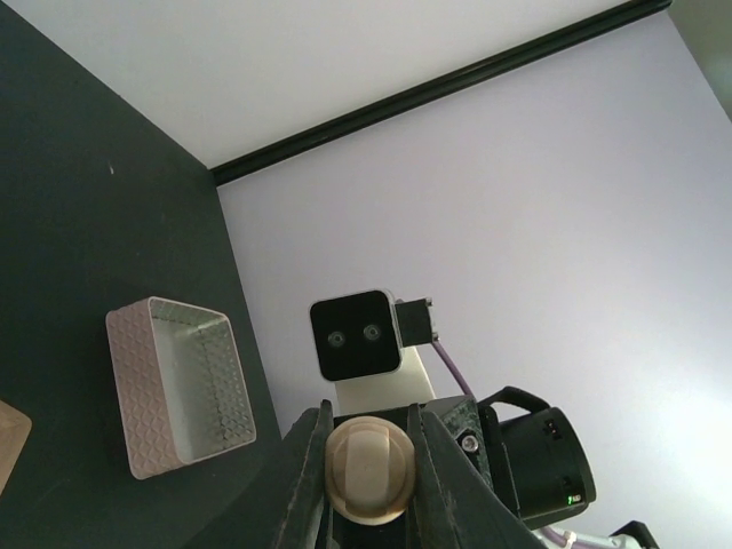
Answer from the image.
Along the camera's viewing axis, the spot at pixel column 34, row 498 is 0.320 m out.
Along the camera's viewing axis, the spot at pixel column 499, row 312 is 0.797 m out.
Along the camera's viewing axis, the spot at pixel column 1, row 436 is 0.288 m out.
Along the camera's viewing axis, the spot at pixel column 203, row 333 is 0.611 m out.
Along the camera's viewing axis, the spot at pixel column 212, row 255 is 0.756 m out.
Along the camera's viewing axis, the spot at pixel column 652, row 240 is 0.781 m out.
